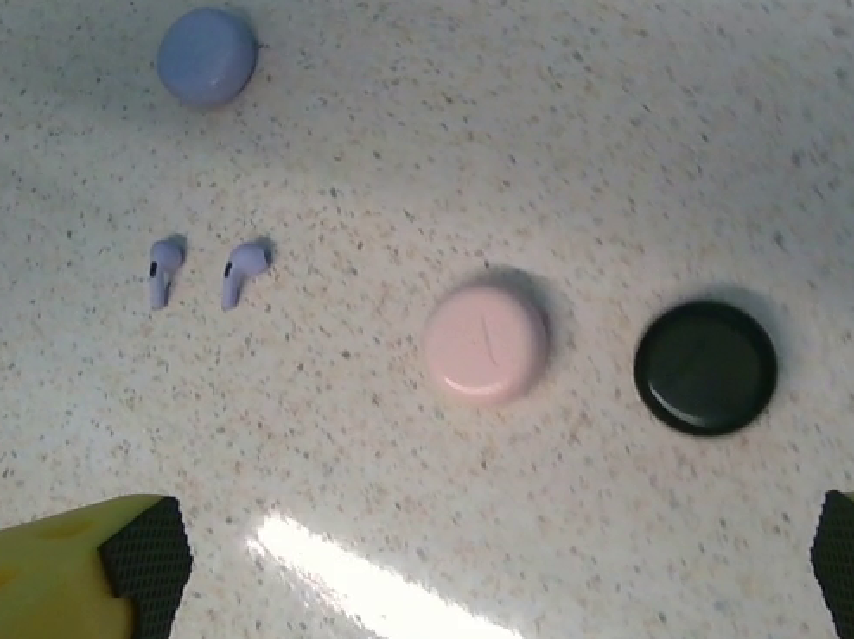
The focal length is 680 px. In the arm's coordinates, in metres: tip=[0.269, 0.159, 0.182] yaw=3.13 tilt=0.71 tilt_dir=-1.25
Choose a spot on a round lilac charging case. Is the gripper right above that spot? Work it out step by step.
Round lilac charging case: pixel (206, 56)
Going straight down, the gripper lands at: (622, 458)
Offset right in the image ≈ -0.184 m
Offset up in the image ≈ 0.185 m
Image right, in the arm's axes = (cos(yaw), sin(yaw)) = (cos(3.13), sin(3.13)) = (-1.000, 0.012)
Image up, in the arm's axes = (-sin(yaw), cos(yaw)) = (-0.012, -1.000)
Move = offset right × image right + offset up × image up = -0.184 × (-1.000, 0.012) + 0.185 × (-0.012, -1.000) = (0.182, -0.187) m
Target = tip + move = (0.269, 0.159) + (0.182, -0.187) = (0.451, -0.028) m
Length of the move = √(0.182² + (-0.187)²) = 0.261 m
Lined up (within 0.02 m)? 0.261 ≥ 0.02, so no
